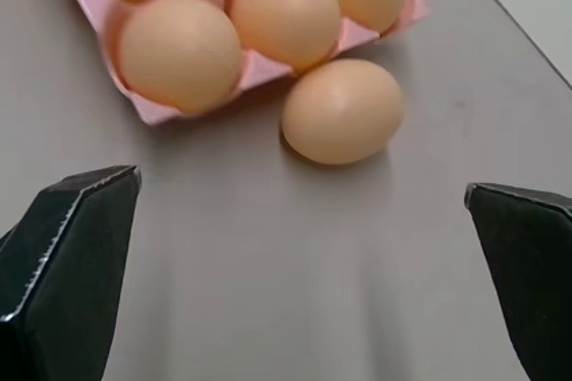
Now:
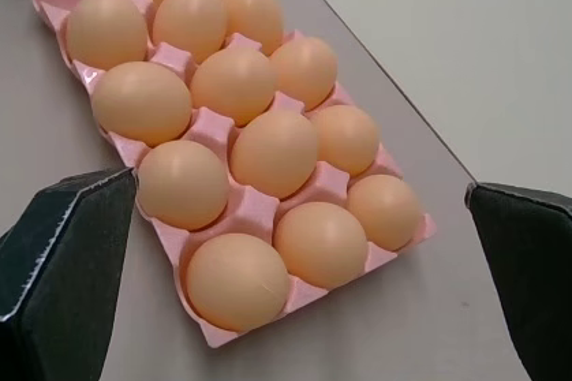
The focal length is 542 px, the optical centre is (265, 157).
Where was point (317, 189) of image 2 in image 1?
out of view
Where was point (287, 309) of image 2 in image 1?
[242, 85]
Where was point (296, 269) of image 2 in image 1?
[253, 42]
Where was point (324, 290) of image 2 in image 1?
[287, 66]
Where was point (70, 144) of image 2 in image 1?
out of view
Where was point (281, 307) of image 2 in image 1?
[235, 83]
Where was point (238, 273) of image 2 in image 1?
[175, 36]
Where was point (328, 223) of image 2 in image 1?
out of view
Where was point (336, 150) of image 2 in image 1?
out of view
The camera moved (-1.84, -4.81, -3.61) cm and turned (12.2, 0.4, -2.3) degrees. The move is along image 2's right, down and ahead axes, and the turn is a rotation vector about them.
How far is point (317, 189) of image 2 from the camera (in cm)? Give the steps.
Match in image 1: out of view, so can't triangulate
Estimated depth: about 26.3 cm
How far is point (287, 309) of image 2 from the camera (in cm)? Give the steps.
Match in image 1: (242, 85)
Lens distortion: small
Corrected for the turn = (242, 85) rotated by (-12.2, -0.4, 2.3) degrees = (239, 200)
Parallax in y = 200 - 309 = -109 px
Pixels from centre = 200 - 157 = 43 px
Depth = (focal length * move down - pixels from centre * move ahead) / parallax = (542 * (-4.81) - 43 * (-3.61)) / (-109) = (-2607.02 - (-155.23)) / (-109) = -2451.79 / (-109) = 22.5 cm
